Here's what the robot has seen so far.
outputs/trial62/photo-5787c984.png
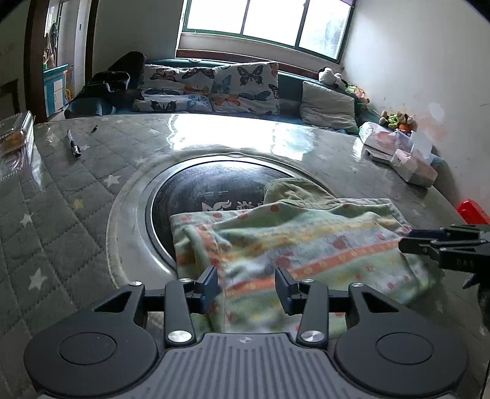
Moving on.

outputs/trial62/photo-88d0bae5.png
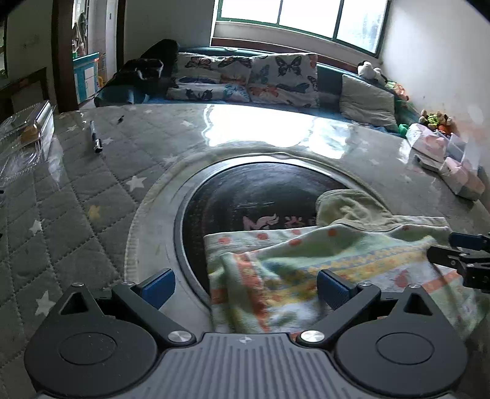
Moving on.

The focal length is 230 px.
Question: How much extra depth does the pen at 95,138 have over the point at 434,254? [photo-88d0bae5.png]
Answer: 4.2 in

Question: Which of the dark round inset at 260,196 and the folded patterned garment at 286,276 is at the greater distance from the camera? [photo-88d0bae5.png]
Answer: the dark round inset

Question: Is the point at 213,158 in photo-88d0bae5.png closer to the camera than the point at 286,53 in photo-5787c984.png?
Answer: yes

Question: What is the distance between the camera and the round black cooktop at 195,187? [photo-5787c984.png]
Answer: 11.3 in

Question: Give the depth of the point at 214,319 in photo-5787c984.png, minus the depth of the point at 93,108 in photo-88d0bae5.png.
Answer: -10.1 in

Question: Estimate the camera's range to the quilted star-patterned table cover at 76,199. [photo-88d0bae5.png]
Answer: 8.0 in

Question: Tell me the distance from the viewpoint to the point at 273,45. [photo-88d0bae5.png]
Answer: 68.9 in

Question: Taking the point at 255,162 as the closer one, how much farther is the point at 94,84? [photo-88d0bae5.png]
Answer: 84.9 in

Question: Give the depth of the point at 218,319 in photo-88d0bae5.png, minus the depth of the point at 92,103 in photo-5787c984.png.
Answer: -32.9 in

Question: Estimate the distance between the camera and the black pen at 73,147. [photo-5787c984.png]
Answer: 11.4 in

